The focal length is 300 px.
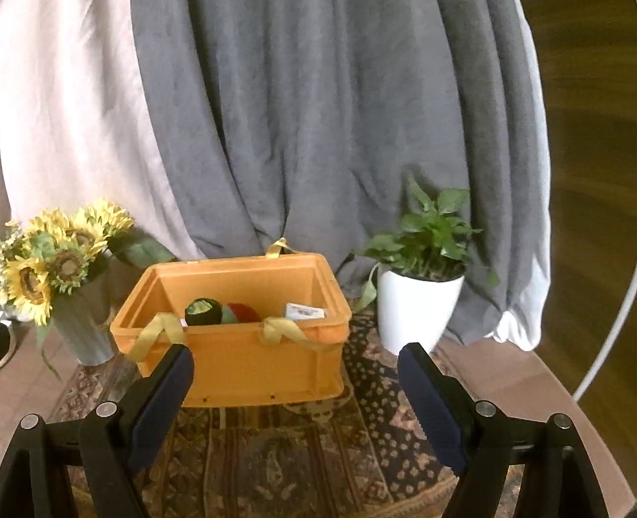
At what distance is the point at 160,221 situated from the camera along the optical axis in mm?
501

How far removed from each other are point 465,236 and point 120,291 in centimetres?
64.8

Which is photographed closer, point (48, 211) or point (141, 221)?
point (48, 211)

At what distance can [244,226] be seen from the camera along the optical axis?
1.674 ft

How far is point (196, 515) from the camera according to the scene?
0.219m

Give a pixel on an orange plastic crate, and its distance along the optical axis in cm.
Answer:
[252, 373], 36.1 cm

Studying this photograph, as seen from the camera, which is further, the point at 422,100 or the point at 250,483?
the point at 422,100

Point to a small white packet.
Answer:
(304, 311)

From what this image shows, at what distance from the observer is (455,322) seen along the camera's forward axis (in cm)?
51.3

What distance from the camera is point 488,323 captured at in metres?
0.474

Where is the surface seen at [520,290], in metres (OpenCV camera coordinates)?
(0.362, 0.053, 0.453)

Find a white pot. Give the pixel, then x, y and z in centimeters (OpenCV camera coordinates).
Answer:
(419, 309), at (14.8, 7.3, 42.3)

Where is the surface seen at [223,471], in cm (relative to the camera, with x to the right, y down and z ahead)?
(-10.6, 25.0, 27.9)

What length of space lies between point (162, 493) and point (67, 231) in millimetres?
393

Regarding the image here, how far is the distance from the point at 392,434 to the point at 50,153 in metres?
0.733

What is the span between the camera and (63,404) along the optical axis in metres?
0.310

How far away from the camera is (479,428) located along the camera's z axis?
6.3cm

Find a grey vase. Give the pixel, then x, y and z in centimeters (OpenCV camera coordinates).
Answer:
[85,325], at (-36.6, 10.5, 36.5)

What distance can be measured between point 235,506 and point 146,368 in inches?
7.98

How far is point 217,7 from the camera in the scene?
0.323 m
